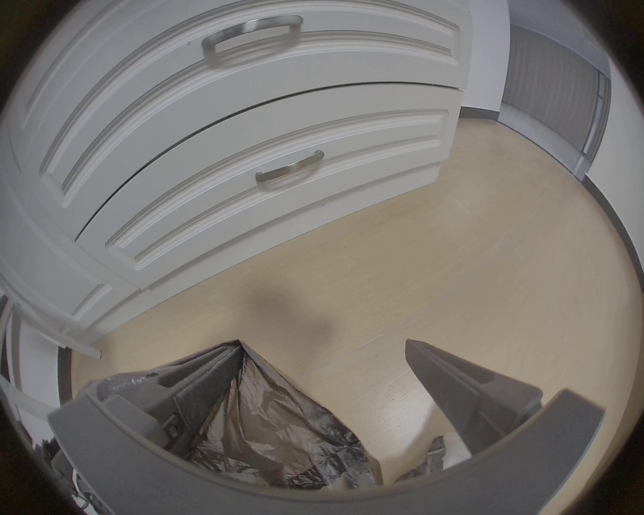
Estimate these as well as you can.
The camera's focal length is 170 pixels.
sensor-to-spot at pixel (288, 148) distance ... 9 inches
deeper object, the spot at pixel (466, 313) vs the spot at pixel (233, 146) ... the spot at pixel (466, 313)
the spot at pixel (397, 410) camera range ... 7 inches
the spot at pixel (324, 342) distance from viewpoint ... 10 inches
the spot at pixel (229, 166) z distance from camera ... 8 inches
